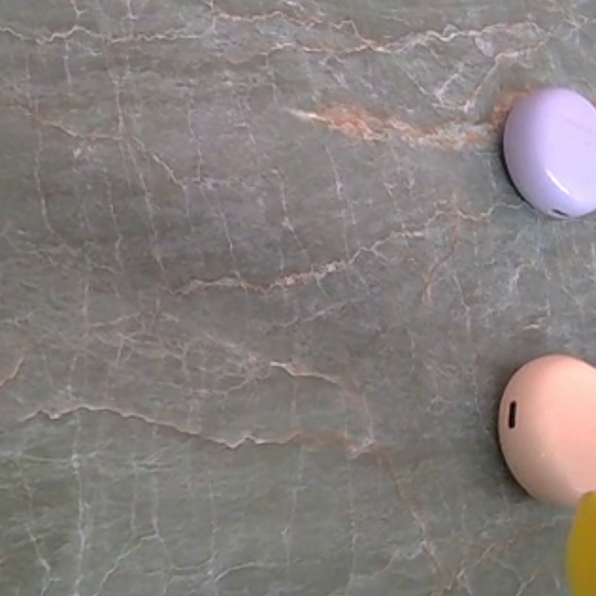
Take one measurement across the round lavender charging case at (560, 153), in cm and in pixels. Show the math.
True size ≈ 4.7 cm
Opposite edges: (560, 89), (560, 217)
Size in pixels = 217 - 89 = 128 px
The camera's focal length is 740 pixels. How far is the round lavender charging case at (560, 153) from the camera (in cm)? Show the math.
Depth = focal length × true size / size in pixels = 740 × 4.7 / 128 = 27.2 cm
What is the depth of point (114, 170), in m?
0.197
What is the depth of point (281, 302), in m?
0.215
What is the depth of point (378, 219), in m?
0.241
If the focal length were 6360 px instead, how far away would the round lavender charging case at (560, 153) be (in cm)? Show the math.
Depth = focal length × true size / size in pixels = 6360 × 4.7 / 128 = 233.5 cm
